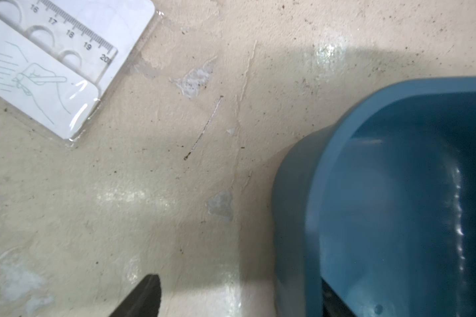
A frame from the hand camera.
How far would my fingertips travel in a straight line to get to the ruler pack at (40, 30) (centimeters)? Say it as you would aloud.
Fourteen centimetres.
